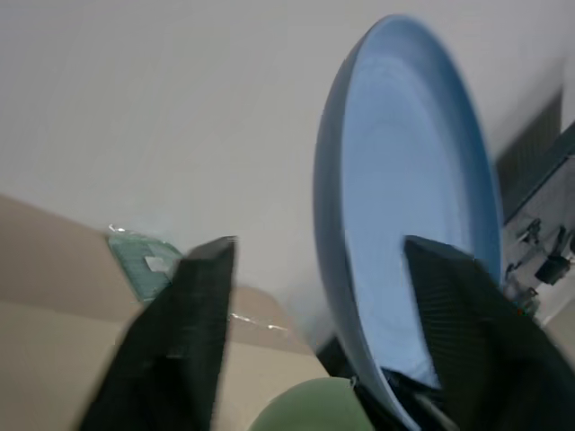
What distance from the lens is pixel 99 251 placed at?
518mm

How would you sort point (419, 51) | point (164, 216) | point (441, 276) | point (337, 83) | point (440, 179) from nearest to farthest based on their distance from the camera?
point (441, 276), point (337, 83), point (419, 51), point (440, 179), point (164, 216)

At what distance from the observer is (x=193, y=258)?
0.274 feet

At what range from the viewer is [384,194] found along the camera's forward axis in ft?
0.63

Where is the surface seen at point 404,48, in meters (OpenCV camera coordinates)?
(0.062, -0.092, 0.185)

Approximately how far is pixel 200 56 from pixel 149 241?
0.31 m

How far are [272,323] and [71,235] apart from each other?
0.42 m

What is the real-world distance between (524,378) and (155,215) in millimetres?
604

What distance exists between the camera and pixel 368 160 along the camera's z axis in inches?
7.15

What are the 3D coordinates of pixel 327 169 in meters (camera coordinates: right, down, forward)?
(0.014, -0.017, 0.120)

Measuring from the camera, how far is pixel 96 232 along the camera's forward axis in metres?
0.56

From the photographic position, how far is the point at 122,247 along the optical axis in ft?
1.80

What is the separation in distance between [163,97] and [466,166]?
0.42 meters

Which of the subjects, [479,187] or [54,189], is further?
[54,189]

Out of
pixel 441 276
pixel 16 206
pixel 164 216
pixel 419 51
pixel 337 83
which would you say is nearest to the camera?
pixel 441 276

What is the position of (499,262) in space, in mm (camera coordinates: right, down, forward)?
(149, 30, 247)

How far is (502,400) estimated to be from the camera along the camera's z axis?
67 millimetres

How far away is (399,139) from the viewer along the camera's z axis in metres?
0.20

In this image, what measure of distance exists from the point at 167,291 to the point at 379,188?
5.45 inches

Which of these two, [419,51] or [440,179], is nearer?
[419,51]

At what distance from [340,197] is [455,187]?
0.17 metres

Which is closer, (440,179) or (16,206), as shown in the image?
(440,179)

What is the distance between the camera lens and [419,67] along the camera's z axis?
0.20 metres
